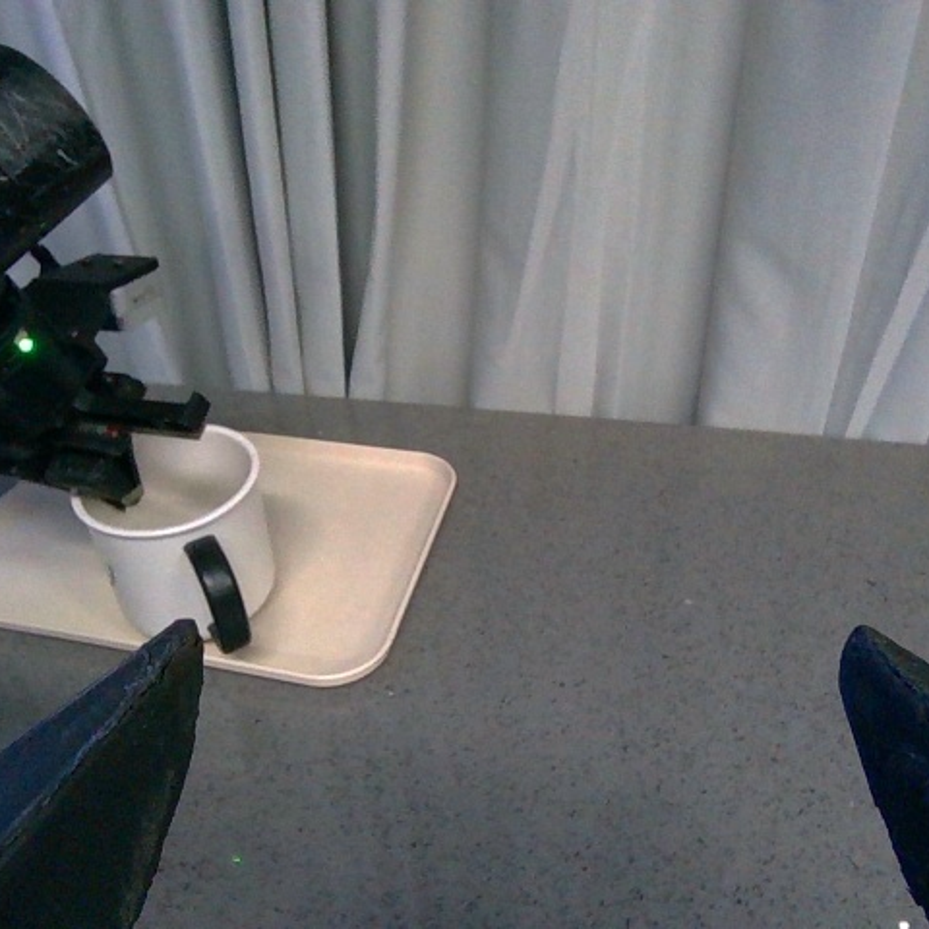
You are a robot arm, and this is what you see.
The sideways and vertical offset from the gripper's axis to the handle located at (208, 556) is 13.1 cm left and 15.3 cm down.
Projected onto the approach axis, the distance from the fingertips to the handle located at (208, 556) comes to 22.9 cm.
